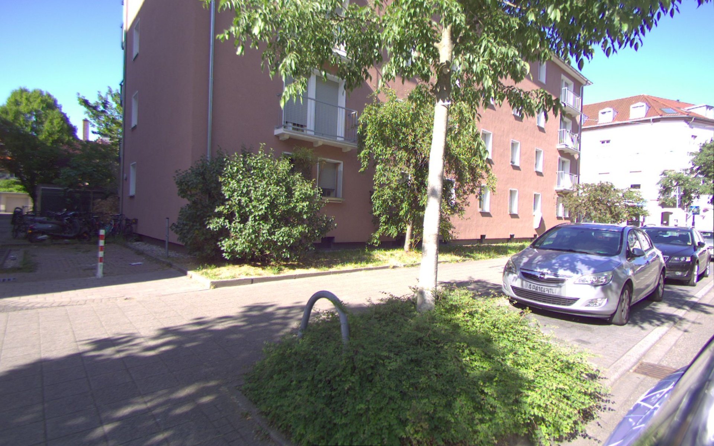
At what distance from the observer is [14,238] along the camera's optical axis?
47.6 ft

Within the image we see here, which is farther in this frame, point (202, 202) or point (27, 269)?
point (202, 202)

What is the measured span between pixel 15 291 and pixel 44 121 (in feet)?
145

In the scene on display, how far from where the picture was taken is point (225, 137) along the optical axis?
10268 mm

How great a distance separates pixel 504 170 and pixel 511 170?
895 millimetres

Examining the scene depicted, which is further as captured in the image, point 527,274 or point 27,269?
point 27,269

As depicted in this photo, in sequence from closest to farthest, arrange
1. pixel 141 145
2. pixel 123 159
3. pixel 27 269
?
pixel 27 269
pixel 141 145
pixel 123 159

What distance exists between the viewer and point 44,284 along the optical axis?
21.3 ft

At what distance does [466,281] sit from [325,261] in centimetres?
362

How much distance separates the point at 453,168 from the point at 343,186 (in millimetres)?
4026

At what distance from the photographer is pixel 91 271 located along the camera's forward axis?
7.84 m

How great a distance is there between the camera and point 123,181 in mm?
16837

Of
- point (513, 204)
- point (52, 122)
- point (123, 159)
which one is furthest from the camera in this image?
point (52, 122)

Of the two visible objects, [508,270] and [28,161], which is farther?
[28,161]

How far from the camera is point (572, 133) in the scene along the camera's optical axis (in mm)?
27450

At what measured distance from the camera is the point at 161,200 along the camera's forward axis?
465 inches

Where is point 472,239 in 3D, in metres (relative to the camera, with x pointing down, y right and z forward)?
(1.04, 6.23, 19.04)

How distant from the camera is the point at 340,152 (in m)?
12.9

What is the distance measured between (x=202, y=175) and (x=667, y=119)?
45.4 meters

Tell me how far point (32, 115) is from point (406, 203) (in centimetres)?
4495

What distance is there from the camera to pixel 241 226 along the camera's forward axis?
7.86 meters

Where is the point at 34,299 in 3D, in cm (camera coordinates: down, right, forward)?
(118, -485, 564)

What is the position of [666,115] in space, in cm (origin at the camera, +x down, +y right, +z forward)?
(-978, 3084, 3620)
